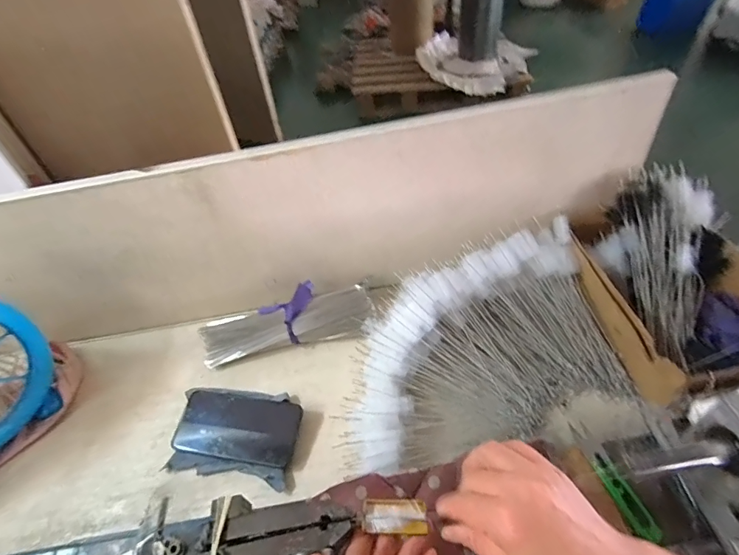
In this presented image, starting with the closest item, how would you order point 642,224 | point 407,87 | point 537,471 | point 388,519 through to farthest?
point 537,471
point 388,519
point 642,224
point 407,87

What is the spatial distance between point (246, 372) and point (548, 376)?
0.418 meters

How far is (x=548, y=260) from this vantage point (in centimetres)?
58.8

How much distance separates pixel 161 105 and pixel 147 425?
3.349 ft

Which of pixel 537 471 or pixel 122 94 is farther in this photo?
pixel 122 94

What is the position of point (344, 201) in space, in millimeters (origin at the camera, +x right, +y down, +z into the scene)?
(-34, -102, 554)

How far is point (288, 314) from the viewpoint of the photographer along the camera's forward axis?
603 millimetres

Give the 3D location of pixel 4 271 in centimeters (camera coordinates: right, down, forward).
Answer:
(-51.0, -0.9, 57.6)

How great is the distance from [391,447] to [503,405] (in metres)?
0.152

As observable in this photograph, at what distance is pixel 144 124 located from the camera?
4.187ft

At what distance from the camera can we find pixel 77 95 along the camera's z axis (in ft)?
4.088

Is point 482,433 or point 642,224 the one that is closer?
point 482,433

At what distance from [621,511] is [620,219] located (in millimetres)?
391

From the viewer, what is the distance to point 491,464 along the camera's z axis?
0.998 feet

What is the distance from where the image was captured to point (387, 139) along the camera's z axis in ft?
1.669

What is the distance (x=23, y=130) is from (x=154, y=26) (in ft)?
2.171

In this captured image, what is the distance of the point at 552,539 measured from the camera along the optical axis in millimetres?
255

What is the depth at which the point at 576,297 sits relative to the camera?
57.4cm

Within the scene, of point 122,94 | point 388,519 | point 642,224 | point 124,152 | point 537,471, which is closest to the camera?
point 537,471

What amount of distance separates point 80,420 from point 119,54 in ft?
3.339

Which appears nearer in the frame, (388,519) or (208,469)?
(388,519)

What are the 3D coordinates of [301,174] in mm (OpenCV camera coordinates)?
(-87, -131, 524)

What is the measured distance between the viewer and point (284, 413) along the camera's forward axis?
53.0 cm
